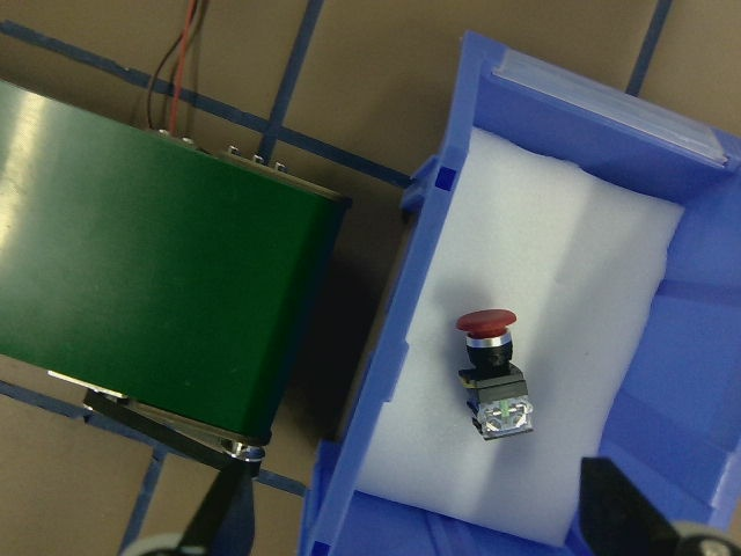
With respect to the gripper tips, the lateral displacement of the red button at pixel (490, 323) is 0.061 meters to the right.
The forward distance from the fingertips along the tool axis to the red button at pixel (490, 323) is 0.178 meters.
